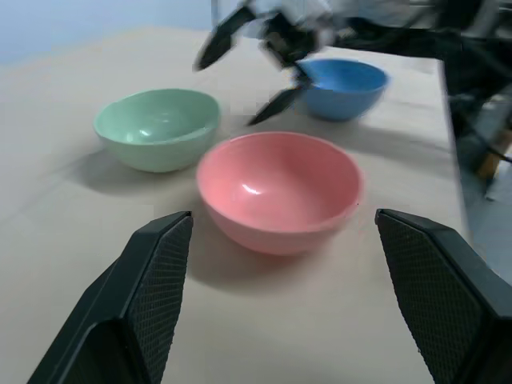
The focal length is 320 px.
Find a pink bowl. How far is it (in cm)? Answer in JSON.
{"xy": [276, 188], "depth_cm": 29.8}
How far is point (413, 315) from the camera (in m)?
0.079
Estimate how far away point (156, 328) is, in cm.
6.7
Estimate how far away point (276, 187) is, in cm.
29.8
